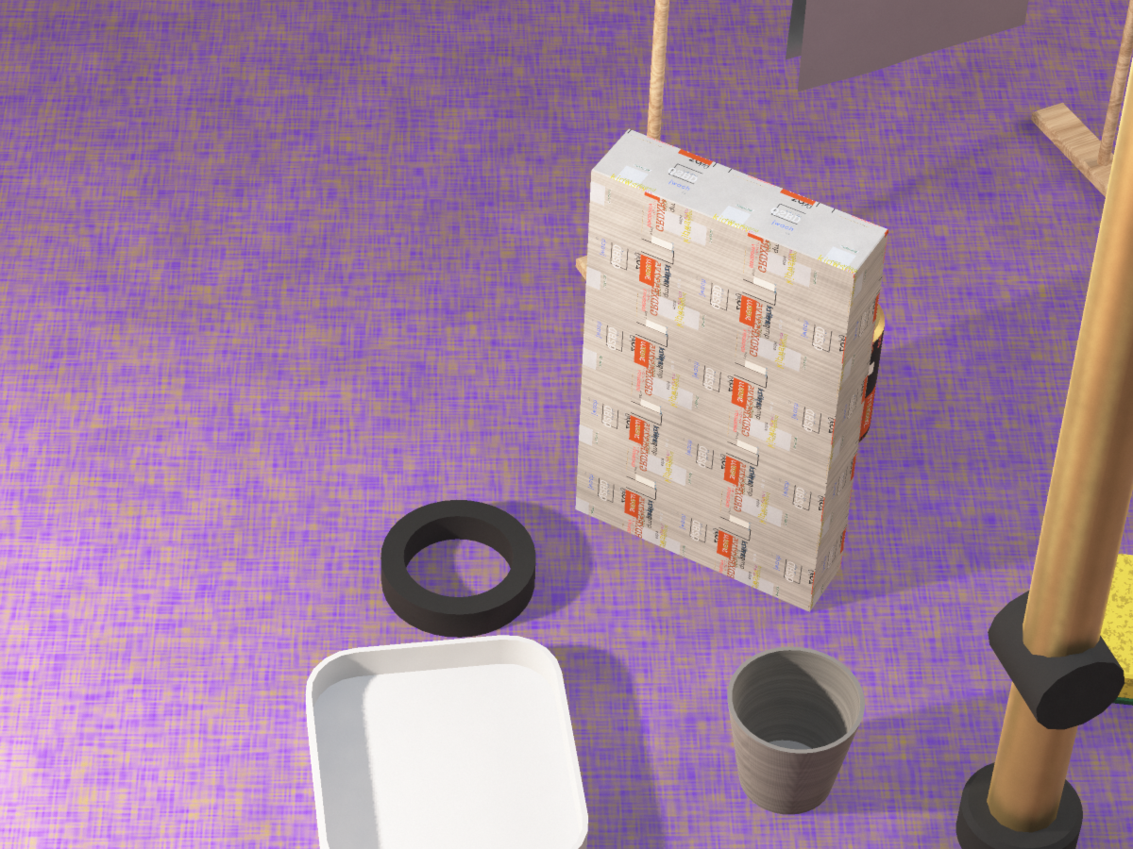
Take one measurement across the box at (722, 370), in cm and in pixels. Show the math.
Physical size: about 19.6 cm
Endpoints: (583, 351), (865, 391)
Apparent size = sqrt((865 - 583)^2 + (391 - 351)^2) = 285 px
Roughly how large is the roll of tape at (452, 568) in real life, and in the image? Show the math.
Physical size: about 10.6 cm
Endpoints: (380, 568), (534, 568)
Apparent size = 534 - 380 = 154 px
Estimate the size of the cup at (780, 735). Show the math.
Physical size: about 10.7 cm
Endpoints: (752, 800), (817, 651)
Apparent size = sqrt((817 - 752)^2 + (800 - 651)^2) = 163 px
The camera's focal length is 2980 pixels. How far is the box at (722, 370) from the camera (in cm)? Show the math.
Distance = focal length * physical size / apparent size = 2980 * 19.6 / 285 = 204.9 cm
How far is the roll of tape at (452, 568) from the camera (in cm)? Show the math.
Distance = focal length * physical size / apparent size = 2980 * 10.6 / 154 = 205.1 cm
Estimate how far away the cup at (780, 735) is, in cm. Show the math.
Distance = focal length * physical size / apparent size = 2980 * 10.7 / 163 = 195.6 cm
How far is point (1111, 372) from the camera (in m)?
1.61
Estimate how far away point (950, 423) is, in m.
2.21
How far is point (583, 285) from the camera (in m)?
2.30
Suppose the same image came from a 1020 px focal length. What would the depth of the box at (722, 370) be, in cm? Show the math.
Distance = focal length * physical size / apparent size = 1020 * 19.6 / 285 = 70.1 cm
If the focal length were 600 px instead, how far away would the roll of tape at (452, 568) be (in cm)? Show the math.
Distance = focal length * physical size / apparent size = 600 * 10.6 / 154 = 41.3 cm
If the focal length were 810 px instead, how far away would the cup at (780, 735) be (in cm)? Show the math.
Distance = focal length * physical size / apparent size = 810 * 10.7 / 163 = 53.2 cm
